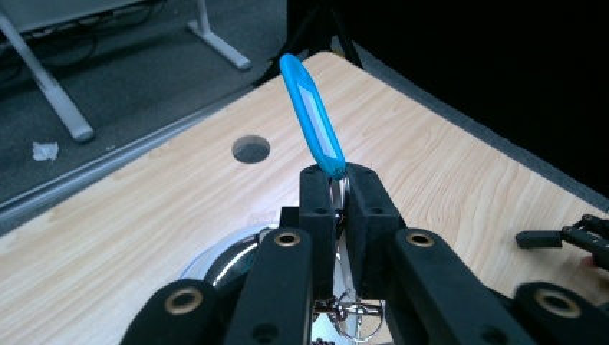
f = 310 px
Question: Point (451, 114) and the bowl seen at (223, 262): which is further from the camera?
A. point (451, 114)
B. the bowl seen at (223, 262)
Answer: A

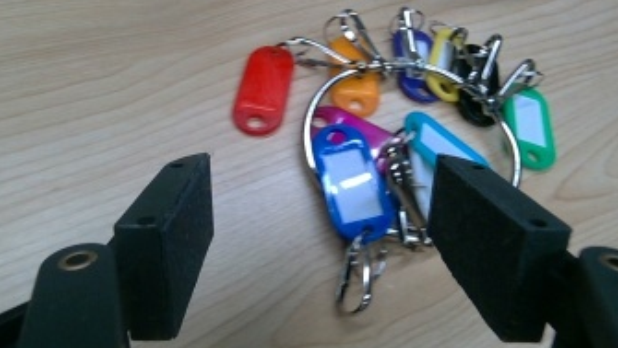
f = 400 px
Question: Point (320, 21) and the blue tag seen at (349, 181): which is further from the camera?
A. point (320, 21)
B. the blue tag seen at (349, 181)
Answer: A

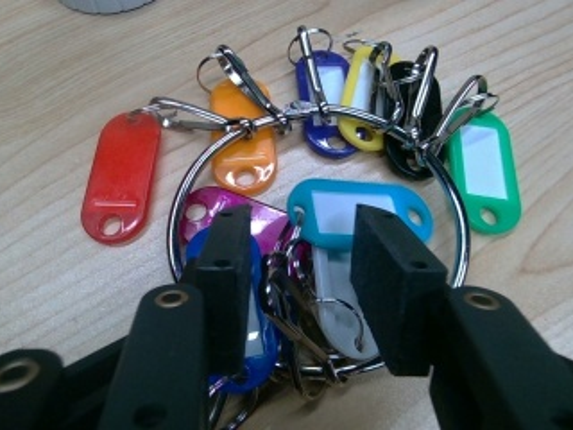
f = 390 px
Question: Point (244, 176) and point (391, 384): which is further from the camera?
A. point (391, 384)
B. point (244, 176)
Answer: B

